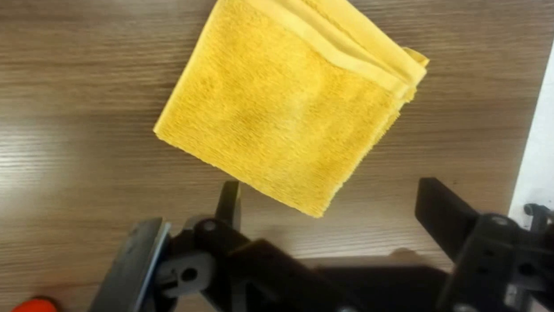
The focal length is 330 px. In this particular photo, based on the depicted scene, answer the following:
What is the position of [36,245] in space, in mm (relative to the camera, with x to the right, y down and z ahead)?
(-253, 94, 341)

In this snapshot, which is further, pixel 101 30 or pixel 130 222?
pixel 130 222

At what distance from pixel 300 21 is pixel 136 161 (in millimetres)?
201

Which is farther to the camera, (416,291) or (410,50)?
(410,50)

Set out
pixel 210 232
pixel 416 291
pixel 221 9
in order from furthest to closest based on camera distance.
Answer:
pixel 221 9 > pixel 210 232 > pixel 416 291

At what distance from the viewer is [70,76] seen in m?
0.285

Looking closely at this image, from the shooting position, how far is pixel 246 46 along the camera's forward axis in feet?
0.917

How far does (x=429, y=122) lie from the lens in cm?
32.0

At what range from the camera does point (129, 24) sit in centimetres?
27.5

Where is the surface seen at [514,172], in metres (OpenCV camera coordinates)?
(0.249, 0.017, 0.344)

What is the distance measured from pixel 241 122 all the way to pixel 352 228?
0.169 metres

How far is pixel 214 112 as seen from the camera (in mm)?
298

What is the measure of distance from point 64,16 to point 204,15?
116mm

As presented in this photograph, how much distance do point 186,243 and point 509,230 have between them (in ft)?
0.350

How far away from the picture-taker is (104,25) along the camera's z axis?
0.273 m

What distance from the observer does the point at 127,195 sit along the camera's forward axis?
0.329 m

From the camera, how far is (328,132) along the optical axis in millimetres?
308

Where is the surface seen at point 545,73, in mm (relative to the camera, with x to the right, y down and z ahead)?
(252, -78, 308)

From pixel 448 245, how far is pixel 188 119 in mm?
235

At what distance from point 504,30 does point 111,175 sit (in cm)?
39.0

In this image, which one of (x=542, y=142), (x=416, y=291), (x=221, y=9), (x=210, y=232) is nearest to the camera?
(x=416, y=291)

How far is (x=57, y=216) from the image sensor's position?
0.331 metres
